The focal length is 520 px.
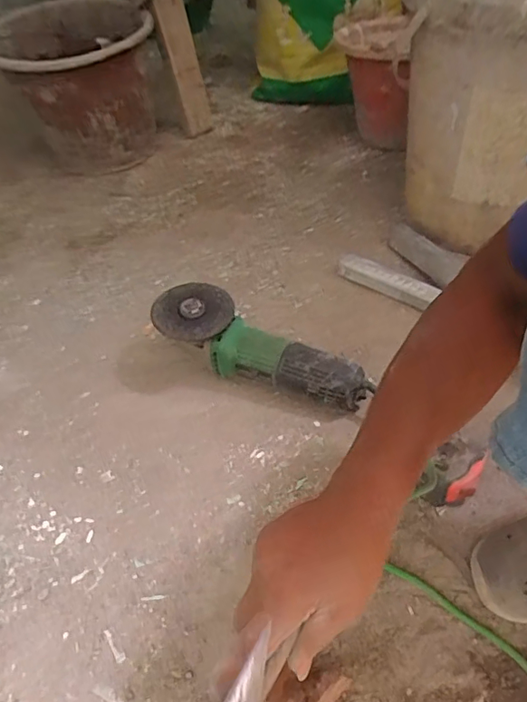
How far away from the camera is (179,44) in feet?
3.27

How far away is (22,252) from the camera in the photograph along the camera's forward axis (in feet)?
2.99

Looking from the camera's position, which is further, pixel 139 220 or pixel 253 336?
pixel 139 220

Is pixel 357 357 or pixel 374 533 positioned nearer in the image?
pixel 374 533

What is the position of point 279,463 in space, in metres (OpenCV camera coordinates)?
(0.020, 0.132, 0.579)

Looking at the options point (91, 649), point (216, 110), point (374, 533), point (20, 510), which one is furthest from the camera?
point (216, 110)

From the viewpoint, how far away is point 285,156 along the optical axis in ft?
3.58

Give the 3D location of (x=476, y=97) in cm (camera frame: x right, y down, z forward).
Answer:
(26.3, -29.6, 68.2)

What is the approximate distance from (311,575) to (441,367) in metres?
0.17

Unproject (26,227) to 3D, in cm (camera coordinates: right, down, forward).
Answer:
(-38.8, -18.9, 96.3)

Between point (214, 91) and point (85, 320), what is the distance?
0.71 m

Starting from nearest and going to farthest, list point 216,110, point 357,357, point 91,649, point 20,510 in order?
point 91,649, point 20,510, point 357,357, point 216,110

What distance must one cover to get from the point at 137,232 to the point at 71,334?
0.784 feet

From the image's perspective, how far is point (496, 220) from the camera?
78.0 cm

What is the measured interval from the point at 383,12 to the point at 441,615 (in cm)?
111.0

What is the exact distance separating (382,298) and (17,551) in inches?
22.24

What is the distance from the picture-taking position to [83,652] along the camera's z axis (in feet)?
1.45

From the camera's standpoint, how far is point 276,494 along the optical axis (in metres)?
0.55

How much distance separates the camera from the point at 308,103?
1215mm

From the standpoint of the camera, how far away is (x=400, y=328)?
0.71 meters

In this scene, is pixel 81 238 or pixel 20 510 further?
pixel 81 238

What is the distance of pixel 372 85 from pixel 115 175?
485mm

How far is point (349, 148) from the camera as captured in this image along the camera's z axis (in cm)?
107.0
